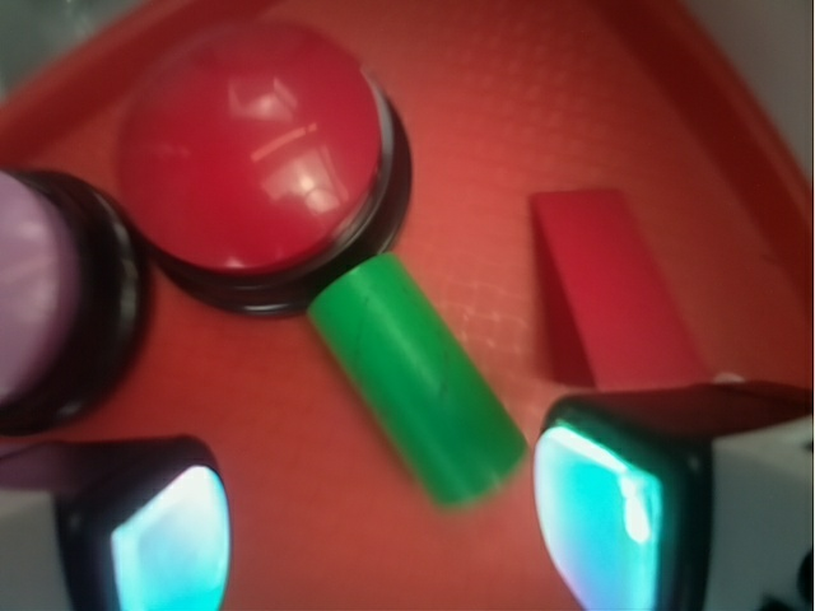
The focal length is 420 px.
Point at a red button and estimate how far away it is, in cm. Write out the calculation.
Position in the image: (250, 143)
Opposite edges: (121, 148), (381, 148)
Span in the image = 381 - 121 = 260 px
Actual span ~ 6.7 cm
Depth = focal length * actual span / span in the image = 420 * 6.7 / 260 = 10.8 cm
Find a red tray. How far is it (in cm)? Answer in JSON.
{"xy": [522, 98], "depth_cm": 13.6}
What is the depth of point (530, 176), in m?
0.13
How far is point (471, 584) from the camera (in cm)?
11.7
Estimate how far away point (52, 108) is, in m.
0.13
